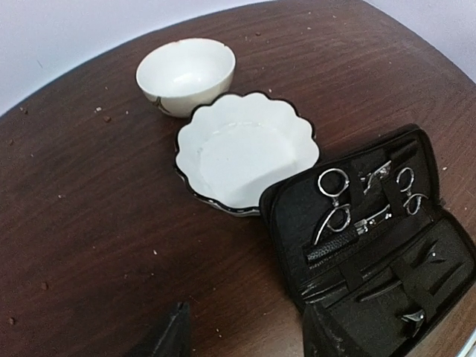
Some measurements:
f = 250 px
Query: What lateral correction lines the TCP up with the case located at (384, 278) in centimetres?
Result: Right 13.3 cm
Query: How far up or down in the gripper frame must the TCP shift to be aligned with the white bowl located at (184, 74) in centimetres?
Result: Up 9.7 cm
Query: Does aligning the hand with the white bowl located at (184, 74) involve moving right? Reply YES or NO.
Result: NO
Query: Tell me the along-axis distance from the gripper's tips to the case located at (384, 278). Measure in centimetres.
Result: 8.8 cm
